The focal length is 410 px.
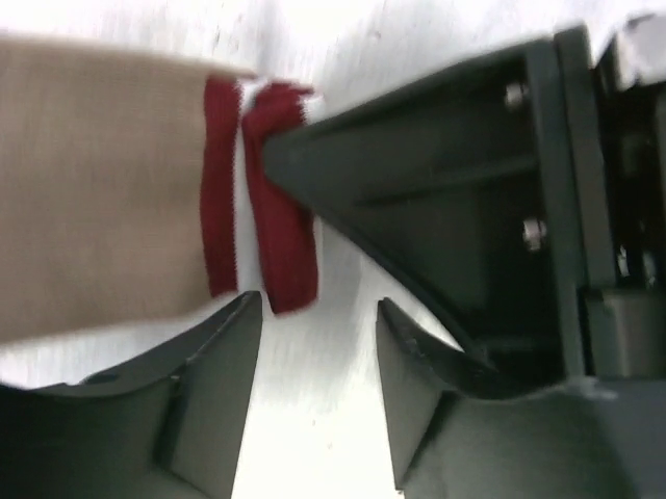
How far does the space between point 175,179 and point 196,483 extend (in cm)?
8.7

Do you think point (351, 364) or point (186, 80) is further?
point (351, 364)

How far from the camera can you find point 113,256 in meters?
0.127

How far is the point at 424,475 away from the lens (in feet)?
0.236

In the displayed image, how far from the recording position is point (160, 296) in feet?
0.452

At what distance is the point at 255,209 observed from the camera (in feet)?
0.457

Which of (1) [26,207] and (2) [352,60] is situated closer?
(1) [26,207]

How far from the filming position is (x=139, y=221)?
12.8 centimetres

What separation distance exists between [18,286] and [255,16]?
0.107m

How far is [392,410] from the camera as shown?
103 millimetres

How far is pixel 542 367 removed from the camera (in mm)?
94

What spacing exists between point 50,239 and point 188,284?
43 mm

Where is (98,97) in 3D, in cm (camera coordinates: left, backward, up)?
(6.5, -11.3, 4.4)

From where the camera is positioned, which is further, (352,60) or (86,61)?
(352,60)

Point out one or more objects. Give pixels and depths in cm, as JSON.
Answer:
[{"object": "maroon cuff", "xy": [283, 213], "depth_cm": 13.6}, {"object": "tan sock", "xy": [104, 192], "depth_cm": 12.1}, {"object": "tabletop", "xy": [312, 426], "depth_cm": 19.6}]

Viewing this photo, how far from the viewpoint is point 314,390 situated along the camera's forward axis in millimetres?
189

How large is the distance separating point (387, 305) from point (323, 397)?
0.085m

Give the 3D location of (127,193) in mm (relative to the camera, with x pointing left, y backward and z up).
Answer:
(62, -123, 18)
